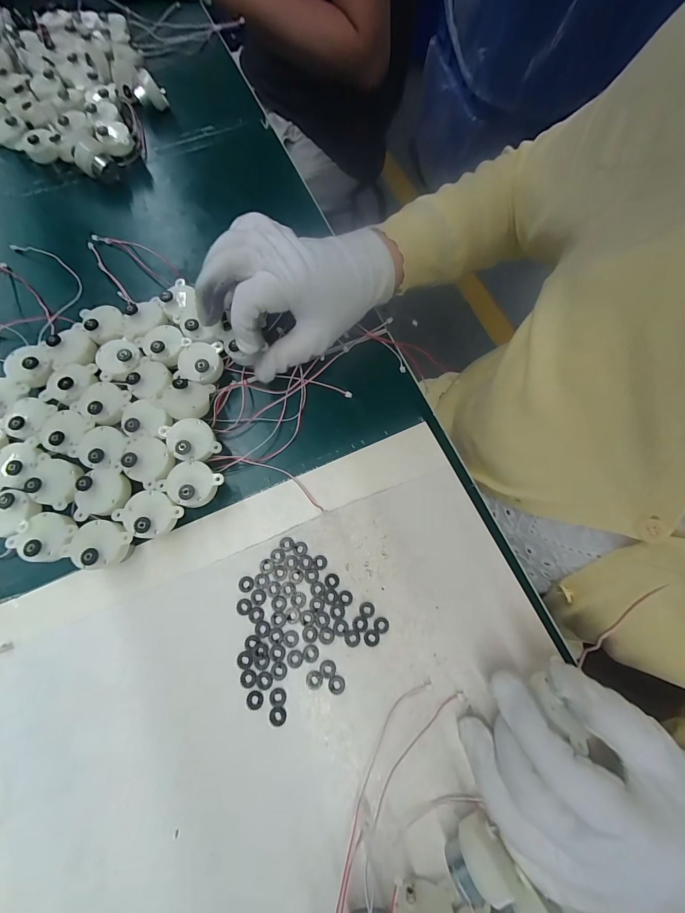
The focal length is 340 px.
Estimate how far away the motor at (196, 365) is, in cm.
26.5
